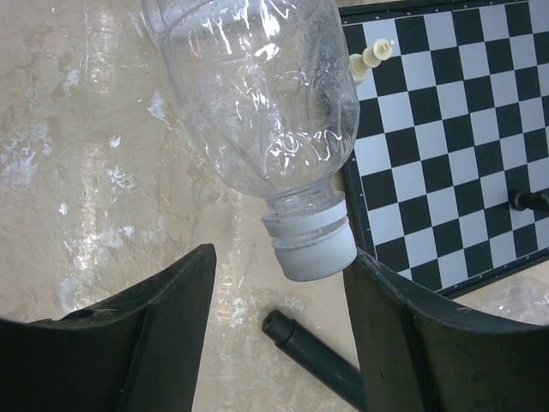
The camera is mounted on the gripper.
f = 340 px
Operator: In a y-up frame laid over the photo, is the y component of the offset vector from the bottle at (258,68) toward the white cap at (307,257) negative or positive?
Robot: negative
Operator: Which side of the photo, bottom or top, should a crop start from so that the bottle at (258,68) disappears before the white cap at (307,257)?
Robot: top
